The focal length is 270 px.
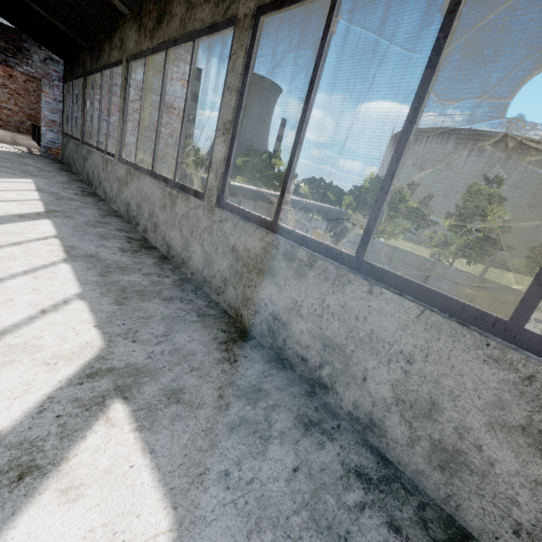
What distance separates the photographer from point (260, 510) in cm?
103

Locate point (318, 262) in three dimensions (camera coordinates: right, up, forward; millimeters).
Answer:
(297, 55, 1680)

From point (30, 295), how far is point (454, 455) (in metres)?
2.66

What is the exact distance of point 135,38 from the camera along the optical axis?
3.82m

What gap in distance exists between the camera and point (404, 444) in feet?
4.40

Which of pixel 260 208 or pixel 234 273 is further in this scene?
pixel 260 208

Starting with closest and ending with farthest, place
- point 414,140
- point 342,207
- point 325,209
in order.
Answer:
point 325,209 < point 342,207 < point 414,140

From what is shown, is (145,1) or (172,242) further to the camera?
(145,1)

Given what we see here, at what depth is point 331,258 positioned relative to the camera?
1643 millimetres

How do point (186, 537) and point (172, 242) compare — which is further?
point (172, 242)

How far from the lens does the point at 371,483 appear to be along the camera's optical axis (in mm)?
1249

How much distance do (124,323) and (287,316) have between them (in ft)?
3.69

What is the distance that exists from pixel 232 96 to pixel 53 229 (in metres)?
2.57

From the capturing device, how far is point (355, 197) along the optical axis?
23484mm

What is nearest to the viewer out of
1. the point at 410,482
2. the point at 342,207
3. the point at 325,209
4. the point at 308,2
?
the point at 410,482

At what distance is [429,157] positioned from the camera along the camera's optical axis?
74.3 m

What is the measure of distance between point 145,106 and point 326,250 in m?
11.5

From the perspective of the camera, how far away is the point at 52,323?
1677 mm

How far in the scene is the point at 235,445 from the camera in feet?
4.09

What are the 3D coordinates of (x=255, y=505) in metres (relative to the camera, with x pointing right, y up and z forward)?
(-0.06, -0.90, 1.04)

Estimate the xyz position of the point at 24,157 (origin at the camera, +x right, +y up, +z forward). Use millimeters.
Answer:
(-6841, 3144, 7535)

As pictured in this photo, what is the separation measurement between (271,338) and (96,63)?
6.79 meters

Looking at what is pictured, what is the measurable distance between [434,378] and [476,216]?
83.6 feet
